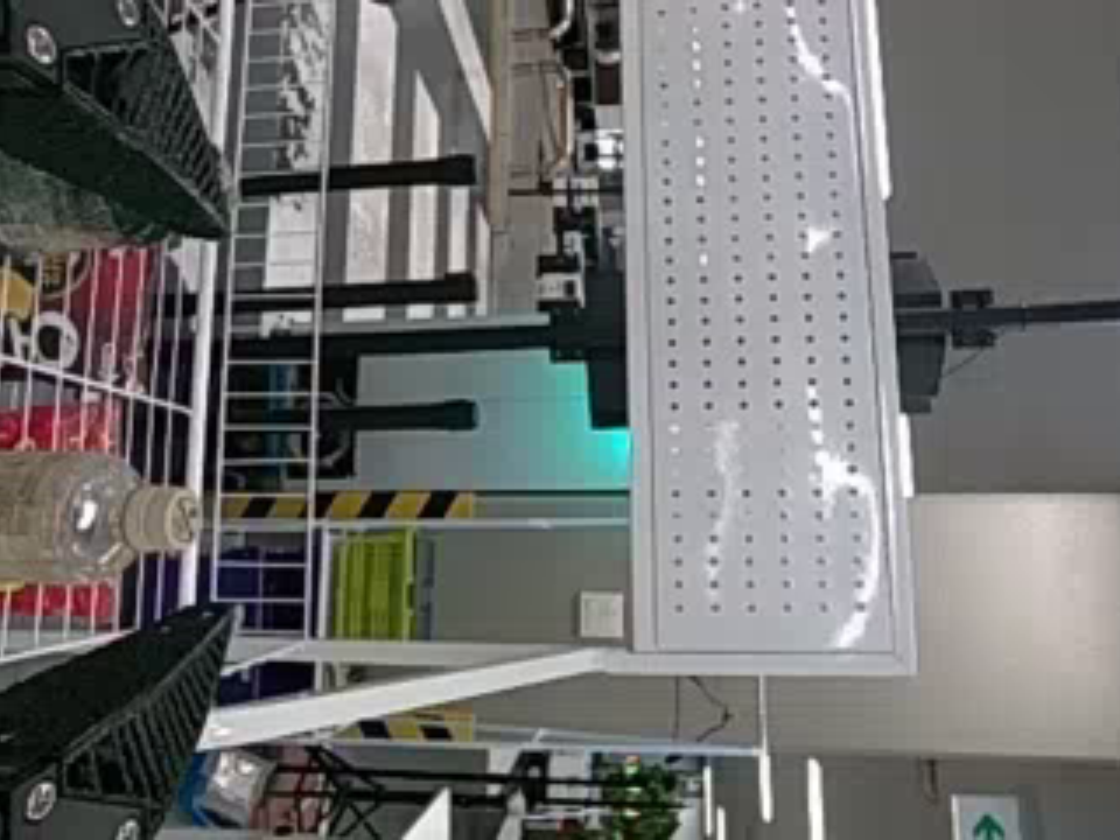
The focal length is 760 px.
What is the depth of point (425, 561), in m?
2.047
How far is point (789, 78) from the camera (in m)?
0.592
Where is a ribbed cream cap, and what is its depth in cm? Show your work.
Pixel: (162, 509)
Opposite edges: (162, 488), (162, 551)
Span in pixels = 551 − 488 = 63 px
Real span ≈ 2.9 cm
Depth = focal length × real span / span in pixels = 760 × 2.9 / 63 = 35.0 cm
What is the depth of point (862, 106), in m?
0.583
